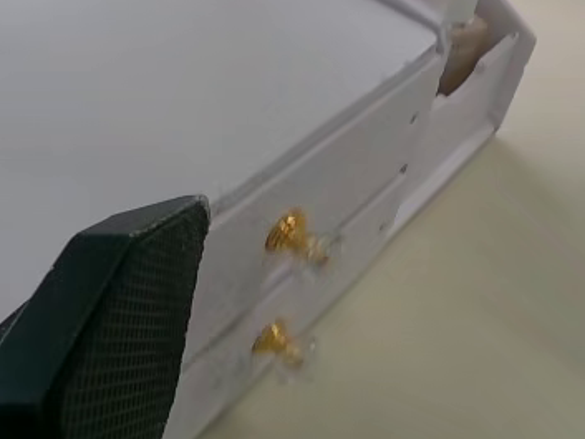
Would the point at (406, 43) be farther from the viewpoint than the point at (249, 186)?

Yes

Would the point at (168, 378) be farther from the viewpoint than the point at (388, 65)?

No

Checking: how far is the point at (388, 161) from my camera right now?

0.214m

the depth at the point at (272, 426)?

0.234m

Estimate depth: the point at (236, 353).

0.205m

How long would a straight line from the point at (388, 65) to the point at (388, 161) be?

0.037m

